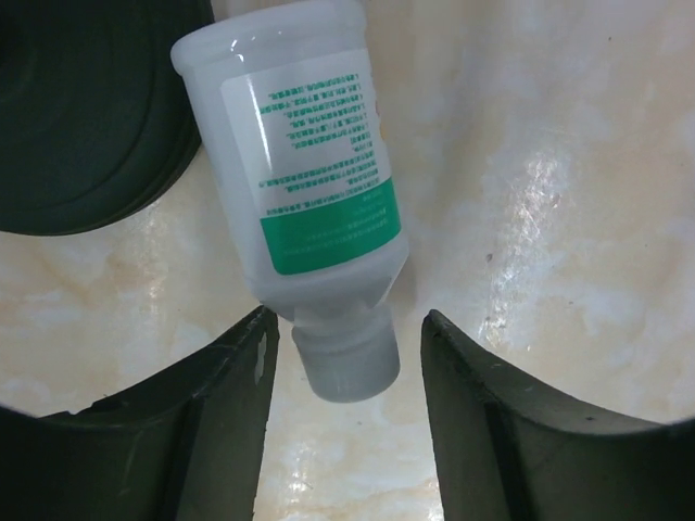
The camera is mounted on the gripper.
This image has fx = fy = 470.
I want to know how far the surface at x=421, y=113 is from the camera.

13.8 centimeters

Quick check: how far is the surface at x=115, y=378 from the surface at x=203, y=99?

12.2 centimeters

Say whether the surface at x=115, y=378 is located less than 10 centimeters from the camera that shot this. Answer yes or no.

no

please estimate depth for the surface at x=196, y=231

15.2 centimeters

What is the depth value of the surface at x=207, y=238?

15.3 centimeters

I want to know how far the surface at x=203, y=99 is from the camera.

10.0 centimeters

Compute the depth of the surface at x=264, y=266 in camera coordinates.

10.9 centimeters

Compute the norm of the vector from the surface at x=104, y=33 to the surface at x=196, y=231.

6.1 centimeters

